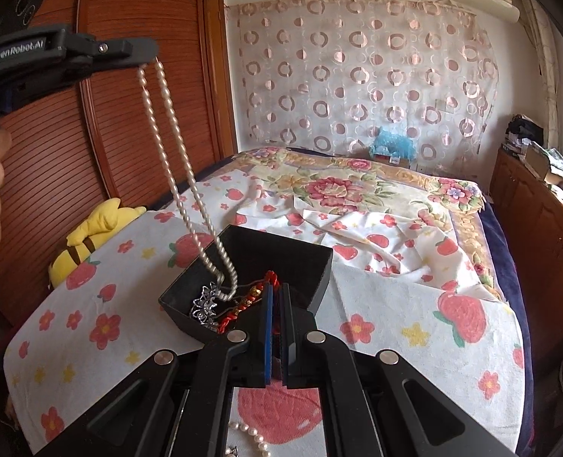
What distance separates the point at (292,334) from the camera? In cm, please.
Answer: Maybe 8 cm.
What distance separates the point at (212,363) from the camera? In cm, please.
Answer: Maybe 6 cm.
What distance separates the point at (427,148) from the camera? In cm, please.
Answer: Maybe 158 cm.
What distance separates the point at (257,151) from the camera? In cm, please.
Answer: Maybe 139 cm.
